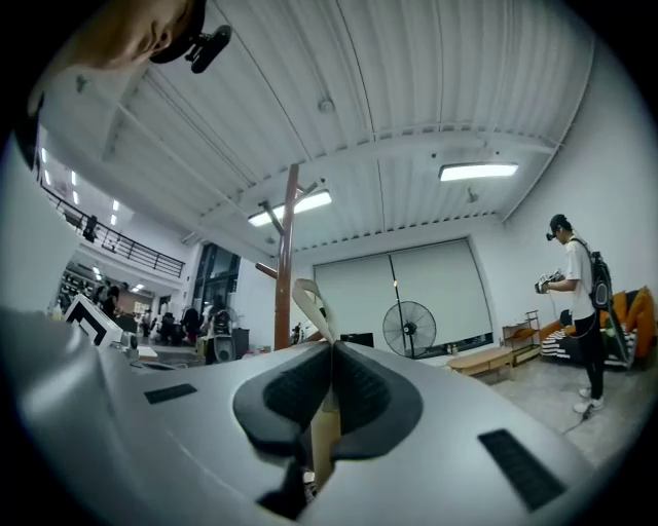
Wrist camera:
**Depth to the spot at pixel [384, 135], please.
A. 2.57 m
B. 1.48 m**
B. 1.48 m

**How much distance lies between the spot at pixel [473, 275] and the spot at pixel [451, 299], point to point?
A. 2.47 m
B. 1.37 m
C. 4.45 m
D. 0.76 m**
D. 0.76 m

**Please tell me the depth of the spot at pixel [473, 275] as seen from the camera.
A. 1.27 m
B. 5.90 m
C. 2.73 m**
C. 2.73 m

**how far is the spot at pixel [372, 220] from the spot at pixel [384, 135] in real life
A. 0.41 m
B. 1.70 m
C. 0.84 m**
B. 1.70 m

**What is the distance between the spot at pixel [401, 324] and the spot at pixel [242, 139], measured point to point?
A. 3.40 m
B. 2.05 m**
A. 3.40 m

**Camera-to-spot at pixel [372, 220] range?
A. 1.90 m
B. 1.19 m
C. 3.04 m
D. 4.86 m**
C. 3.04 m

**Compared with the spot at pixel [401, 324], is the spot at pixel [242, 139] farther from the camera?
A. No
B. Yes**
A. No

